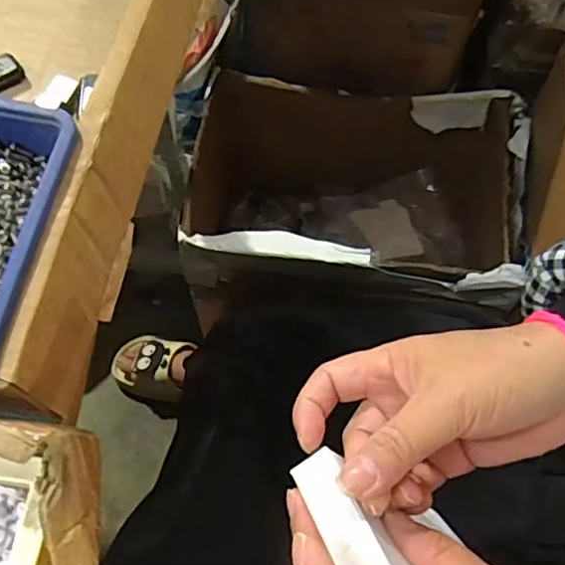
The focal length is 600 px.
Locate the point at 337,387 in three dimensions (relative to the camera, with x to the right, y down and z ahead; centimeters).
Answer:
(2.6, 5.0, 28.4)

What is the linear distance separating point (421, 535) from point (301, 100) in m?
0.694

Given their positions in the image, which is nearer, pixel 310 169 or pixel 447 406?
pixel 447 406

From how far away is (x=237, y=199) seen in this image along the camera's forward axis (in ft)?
3.542

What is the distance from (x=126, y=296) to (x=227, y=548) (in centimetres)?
65.8

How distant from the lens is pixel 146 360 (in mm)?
977

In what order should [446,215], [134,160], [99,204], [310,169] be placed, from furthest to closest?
[310,169], [446,215], [134,160], [99,204]

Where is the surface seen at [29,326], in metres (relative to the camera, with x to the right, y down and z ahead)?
(-0.092, 0.016, 0.221)

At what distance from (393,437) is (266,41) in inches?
28.78

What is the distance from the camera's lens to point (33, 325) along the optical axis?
223mm

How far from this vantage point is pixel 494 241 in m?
0.872

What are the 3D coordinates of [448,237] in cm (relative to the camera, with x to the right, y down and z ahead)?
(24.4, -6.5, 88.1)

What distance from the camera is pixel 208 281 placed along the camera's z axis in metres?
0.819

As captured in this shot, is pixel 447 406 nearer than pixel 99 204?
Yes

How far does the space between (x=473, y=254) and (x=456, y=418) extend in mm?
683

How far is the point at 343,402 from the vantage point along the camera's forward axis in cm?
28.6

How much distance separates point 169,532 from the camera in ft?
1.646

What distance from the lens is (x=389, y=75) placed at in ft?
2.881

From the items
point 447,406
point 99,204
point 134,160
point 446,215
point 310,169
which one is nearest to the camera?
point 447,406

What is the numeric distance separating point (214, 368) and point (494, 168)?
1.647 ft

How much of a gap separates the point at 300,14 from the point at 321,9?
3.1 cm

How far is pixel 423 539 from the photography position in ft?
0.818
